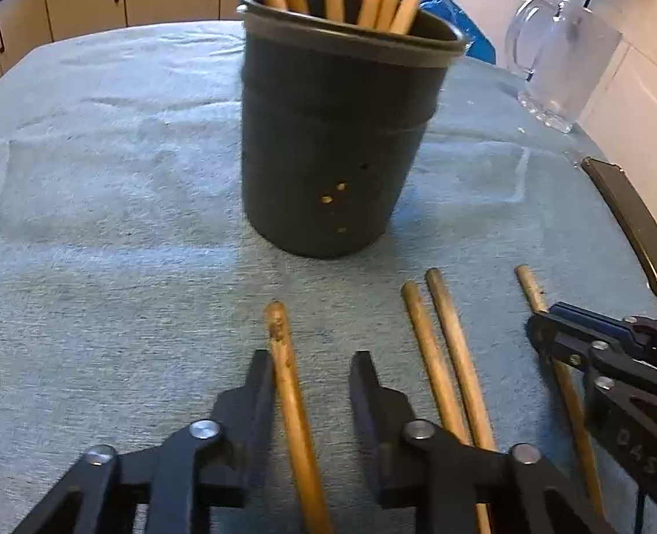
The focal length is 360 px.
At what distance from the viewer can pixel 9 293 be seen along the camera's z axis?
115 millimetres

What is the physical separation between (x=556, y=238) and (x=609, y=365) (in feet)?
0.434

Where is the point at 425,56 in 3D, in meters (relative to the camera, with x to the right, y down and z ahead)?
(0.029, -0.061, 0.088)

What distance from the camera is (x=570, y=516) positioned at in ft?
0.153

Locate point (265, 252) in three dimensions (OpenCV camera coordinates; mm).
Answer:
(-28, -6, 155)

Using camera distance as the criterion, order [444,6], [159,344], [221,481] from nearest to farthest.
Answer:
[221,481] → [159,344] → [444,6]

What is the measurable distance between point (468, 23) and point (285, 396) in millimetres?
697

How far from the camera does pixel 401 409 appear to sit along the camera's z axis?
0.089 meters

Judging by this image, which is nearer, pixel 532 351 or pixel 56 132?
pixel 532 351

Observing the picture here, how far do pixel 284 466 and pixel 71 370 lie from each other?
0.089 metres

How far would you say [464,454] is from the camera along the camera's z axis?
70mm

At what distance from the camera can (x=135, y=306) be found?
0.129 metres

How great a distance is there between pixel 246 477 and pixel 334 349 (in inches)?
2.91

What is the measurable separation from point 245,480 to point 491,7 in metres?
0.984

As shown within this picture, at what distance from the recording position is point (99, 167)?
0.546 ft

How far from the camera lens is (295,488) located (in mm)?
104

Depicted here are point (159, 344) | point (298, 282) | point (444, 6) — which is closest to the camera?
point (159, 344)

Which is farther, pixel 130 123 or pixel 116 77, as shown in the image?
pixel 116 77

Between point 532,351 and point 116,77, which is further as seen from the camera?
point 116,77

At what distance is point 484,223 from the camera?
0.643 ft

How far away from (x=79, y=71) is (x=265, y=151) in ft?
0.865

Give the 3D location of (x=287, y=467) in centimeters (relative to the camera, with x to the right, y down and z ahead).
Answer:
(-1.4, 6.9, 10.8)

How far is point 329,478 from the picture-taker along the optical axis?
0.108 metres
